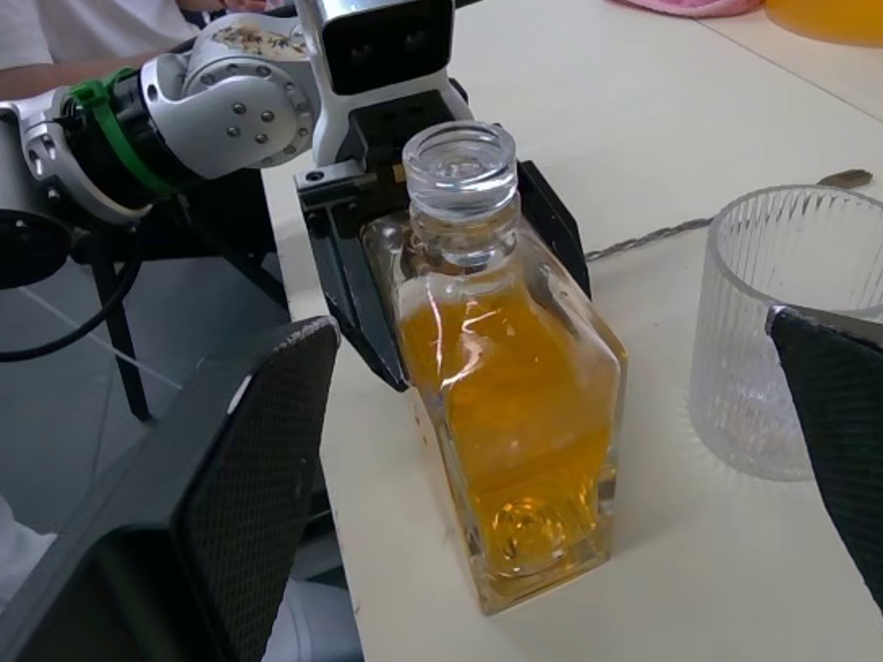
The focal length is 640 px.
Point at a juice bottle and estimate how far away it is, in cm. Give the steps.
Pixel: (514, 363)
Endpoints: (414, 385), (605, 324)
Apparent size = √((605 - 414)² + (385 - 324)²) = 201 px
Actual size ≈ 5.3 cm
Depth = focal length · actual size / apparent size = 640 · 5.3 / 201 = 16.9 cm
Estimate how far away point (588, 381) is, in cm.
16.2
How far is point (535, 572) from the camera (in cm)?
20.8
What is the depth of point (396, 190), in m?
0.213
